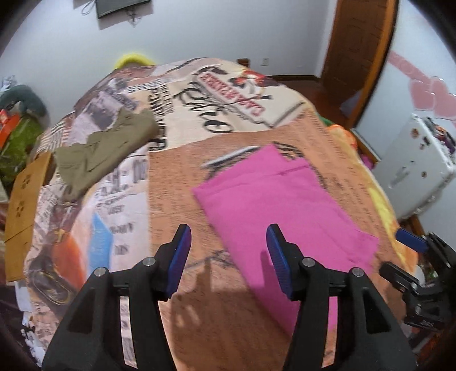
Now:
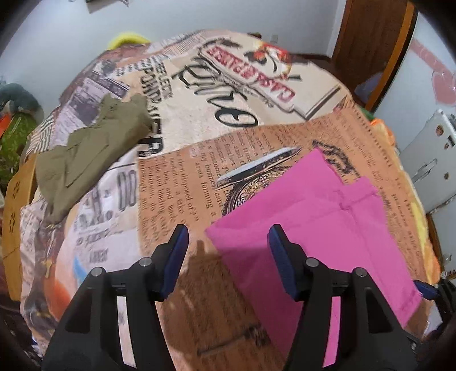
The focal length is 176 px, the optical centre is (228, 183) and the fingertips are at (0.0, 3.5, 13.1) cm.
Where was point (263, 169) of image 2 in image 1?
[234, 159]
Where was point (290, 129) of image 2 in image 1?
[257, 134]
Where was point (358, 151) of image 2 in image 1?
[312, 148]
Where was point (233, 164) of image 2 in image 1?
[213, 156]
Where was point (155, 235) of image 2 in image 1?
[159, 195]
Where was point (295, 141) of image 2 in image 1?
[260, 142]
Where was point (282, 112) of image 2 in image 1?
[253, 123]
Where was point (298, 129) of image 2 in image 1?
[264, 134]
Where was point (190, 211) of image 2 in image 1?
[183, 182]
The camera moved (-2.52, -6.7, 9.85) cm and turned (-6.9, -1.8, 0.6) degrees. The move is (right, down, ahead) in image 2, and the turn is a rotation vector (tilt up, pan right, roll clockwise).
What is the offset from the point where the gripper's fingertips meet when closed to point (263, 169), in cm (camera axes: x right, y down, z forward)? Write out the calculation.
Match in image 1: (234, 159)
Lens distortion: small
With the camera's turn undone = (234, 159) rotated by (6.9, 1.8, -0.6) degrees = (239, 137)
Shift in y = 137 - 169 = -32 px
Pixels from centre = 137 - 183 = -46 px
Depth = (focal length * move down - pixels from centre * move ahead) / shift = (176 * (-6.7) - (-46) * 9.85) / (-32) = (-1179.2 - (-453.1)) / (-32) = -726.1 / (-32) = 22.7 cm
Right of the camera = (x - centre x) * depth / focal length = (263 - 228) * 22.7 / 176 = 4.5 cm
Down from the camera = (y - centre y) * depth / focal length = (169 - 183) * 22.7 / 176 = -1.8 cm
From the fingertips = (right, down, depth) - fingertips = (4.5, -1.8, 22.7) - (0.0, 3.5, 13.1) = (4.5, -5.3, 9.6) cm
Between the fingers? no
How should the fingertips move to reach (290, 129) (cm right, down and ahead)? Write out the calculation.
Match in image 1: (257, 134)
Lens distortion: too large to triangulate
Depth ~ 25.9 cm
Right of the camera ~ 9.9 cm
Down from the camera ~ -8.6 cm
From the fingertips = (right, down, depth) - fingertips = (9.9, -8.6, 25.9) - (0.0, 3.5, 13.1) = (9.9, -12.1, 12.8) cm
Between the fingers? no
